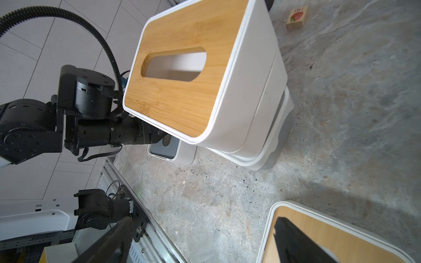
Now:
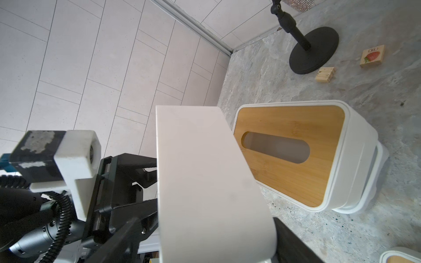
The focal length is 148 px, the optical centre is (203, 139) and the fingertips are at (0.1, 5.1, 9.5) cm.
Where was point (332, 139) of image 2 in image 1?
[231, 34]
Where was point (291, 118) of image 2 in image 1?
[194, 19]
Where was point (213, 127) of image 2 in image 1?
out of view
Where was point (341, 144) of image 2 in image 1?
[239, 37]
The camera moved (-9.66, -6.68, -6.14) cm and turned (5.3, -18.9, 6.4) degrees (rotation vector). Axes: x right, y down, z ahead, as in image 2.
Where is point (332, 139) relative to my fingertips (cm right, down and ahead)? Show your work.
Match in image 1: (231, 34)
Lens distortion: small
Corrected for the turn = (231, 34) rotated by (-5.3, 18.9, -6.4) degrees = (271, 38)
Shift in y = 38 - 139 = -101 px
Pixels from centre = 38 - 139 = -101 px
Depth = (focal length * move down - pixels from centre * move ahead) / shift = (148 * (-6.68) - (-101) * (-6.14)) / (-101) = (-988.64 - 620.14) / (-101) = -1608.78 / (-101) = 15.9 cm
Right of the camera = (x - centre x) * depth / focal length = (332 - 203) * 15.9 / 148 = 13.9 cm
Down from the camera = (y - centre y) * depth / focal length = (139 - 139) * 15.9 / 148 = 0.0 cm
Offset = (right, down, depth) - fingertips = (13.9, 0.0, 15.9) - (0.1, 5.1, 9.5) = (13.8, -5.1, 6.4) cm
Would closing now pinch that exact spot? no
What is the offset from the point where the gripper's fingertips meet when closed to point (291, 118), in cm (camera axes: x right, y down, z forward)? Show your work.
Match in image 1: (194, 19)
Lens distortion: small
Corrected for the turn = (194, 19) rotated by (-5.3, 18.9, -6.4) degrees = (230, 37)
Shift in y = 37 - 118 = -81 px
Pixels from centre = 37 - 139 = -102 px
Depth = (focal length * move down - pixels from centre * move ahead) / shift = (148 * (-6.68) - (-102) * (-6.14)) / (-81) = (-988.64 - 626.28) / (-81) = -1614.92 / (-81) = 19.9 cm
Right of the camera = (x - centre x) * depth / focal length = (291 - 203) * 19.9 / 148 = 11.8 cm
Down from the camera = (y - centre y) * depth / focal length = (118 - 139) * 19.9 / 148 = -2.8 cm
Offset = (right, down, depth) - fingertips = (11.8, -2.8, 19.9) - (0.1, 5.1, 9.5) = (11.7, -7.9, 10.4) cm
Would closing now pinch that exact spot? no
